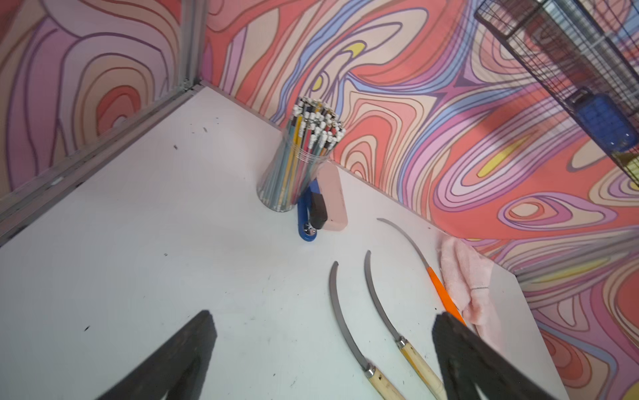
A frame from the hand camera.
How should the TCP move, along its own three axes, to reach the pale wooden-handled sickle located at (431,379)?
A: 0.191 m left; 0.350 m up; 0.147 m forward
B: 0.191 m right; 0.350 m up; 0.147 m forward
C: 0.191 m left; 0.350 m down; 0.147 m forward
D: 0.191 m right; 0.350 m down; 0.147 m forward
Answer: D
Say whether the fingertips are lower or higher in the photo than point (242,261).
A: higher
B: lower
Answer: B
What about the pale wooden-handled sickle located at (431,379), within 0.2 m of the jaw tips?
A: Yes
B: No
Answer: B
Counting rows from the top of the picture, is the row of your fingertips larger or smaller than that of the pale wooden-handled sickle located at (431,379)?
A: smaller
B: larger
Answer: A
